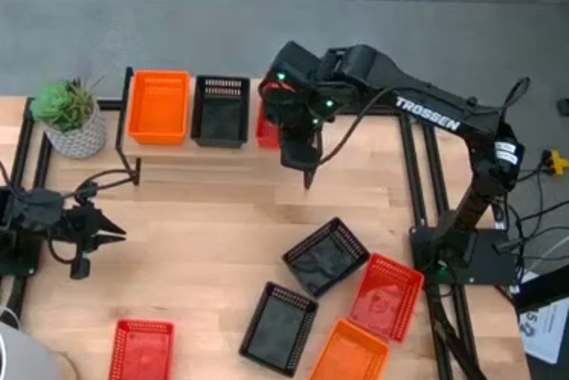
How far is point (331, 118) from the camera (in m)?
0.79
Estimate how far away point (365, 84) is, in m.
0.66
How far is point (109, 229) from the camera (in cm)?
94.8
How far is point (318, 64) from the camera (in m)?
0.72
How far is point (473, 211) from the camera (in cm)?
81.4
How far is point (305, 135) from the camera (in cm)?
83.1
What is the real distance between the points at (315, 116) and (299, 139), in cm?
5.8
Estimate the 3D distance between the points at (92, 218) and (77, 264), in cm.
9.1
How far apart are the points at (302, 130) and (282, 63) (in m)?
0.15
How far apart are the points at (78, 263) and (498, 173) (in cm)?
68.3
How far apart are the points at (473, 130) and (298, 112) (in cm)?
25.9
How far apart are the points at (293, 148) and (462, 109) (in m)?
0.26
